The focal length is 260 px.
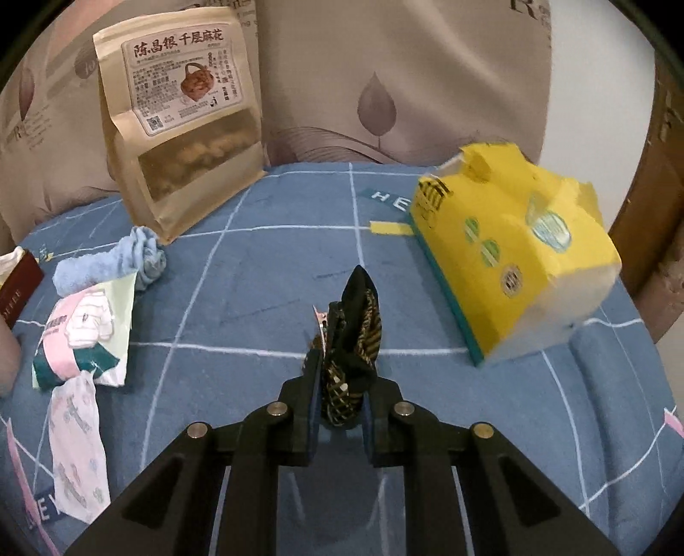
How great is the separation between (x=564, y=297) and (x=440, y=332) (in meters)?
0.080

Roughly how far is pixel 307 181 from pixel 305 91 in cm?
13.1

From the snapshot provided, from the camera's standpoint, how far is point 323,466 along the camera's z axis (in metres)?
0.102

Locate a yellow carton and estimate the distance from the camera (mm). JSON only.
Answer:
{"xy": [512, 256], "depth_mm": 106}

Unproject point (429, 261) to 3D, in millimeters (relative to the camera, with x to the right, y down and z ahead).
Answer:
(70, -23, 200)

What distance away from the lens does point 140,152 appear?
0.490 feet

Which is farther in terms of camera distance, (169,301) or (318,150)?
(318,150)

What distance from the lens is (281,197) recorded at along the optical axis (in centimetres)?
26.5

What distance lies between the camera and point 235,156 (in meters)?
0.255

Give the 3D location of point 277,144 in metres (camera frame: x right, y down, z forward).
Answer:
(-0.088, -0.204, 0.319)

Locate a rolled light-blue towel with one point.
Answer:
[106, 265]

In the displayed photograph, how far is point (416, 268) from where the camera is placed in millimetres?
194

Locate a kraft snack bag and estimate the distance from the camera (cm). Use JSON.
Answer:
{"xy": [184, 128], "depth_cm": 18.1}

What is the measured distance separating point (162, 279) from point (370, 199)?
21.3cm

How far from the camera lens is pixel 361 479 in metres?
0.097

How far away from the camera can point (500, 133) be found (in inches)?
10.92

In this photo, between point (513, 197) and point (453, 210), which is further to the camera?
point (453, 210)

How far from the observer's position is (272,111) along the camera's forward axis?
0.924ft

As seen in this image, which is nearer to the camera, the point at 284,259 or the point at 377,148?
the point at 284,259

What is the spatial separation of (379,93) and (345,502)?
1.294 ft
